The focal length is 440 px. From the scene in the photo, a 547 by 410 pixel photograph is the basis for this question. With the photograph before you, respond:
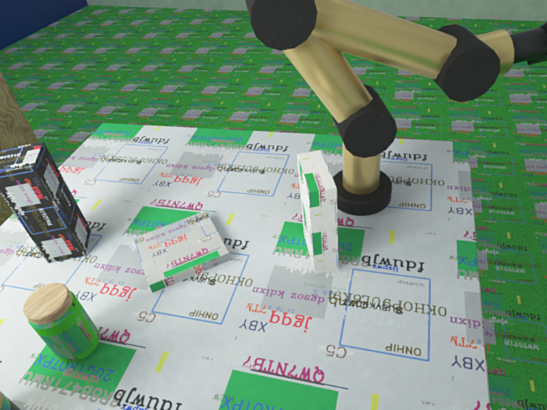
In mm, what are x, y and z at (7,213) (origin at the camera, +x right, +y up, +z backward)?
(-738, -24, -1235)

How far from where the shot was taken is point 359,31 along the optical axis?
60.9 centimetres

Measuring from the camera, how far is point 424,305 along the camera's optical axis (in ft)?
2.152

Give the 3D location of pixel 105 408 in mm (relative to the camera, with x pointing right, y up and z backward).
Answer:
(-224, -271, -593)

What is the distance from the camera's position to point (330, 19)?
1.948 ft

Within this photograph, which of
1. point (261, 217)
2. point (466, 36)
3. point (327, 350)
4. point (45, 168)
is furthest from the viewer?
point (261, 217)

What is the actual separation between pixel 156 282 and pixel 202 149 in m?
0.405

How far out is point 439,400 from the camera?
1.812ft

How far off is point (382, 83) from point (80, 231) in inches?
93.47

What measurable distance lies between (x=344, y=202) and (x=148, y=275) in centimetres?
36.2

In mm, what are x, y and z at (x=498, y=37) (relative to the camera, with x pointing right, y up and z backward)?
(336, 249, -662)

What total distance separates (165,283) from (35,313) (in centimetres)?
20.2

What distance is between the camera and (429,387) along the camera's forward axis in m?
0.566

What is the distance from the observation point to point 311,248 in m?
0.705

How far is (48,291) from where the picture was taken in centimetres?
60.7

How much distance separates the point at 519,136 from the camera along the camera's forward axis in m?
2.220

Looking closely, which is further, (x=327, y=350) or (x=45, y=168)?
(x=45, y=168)

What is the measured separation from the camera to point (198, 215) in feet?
2.725

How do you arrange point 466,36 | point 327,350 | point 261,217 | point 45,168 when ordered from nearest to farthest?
1. point 327,350
2. point 466,36
3. point 45,168
4. point 261,217

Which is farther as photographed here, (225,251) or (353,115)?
(225,251)

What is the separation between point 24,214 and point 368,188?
1.917 feet

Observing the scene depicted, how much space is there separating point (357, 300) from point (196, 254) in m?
0.277

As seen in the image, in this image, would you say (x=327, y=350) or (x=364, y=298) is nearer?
(x=327, y=350)
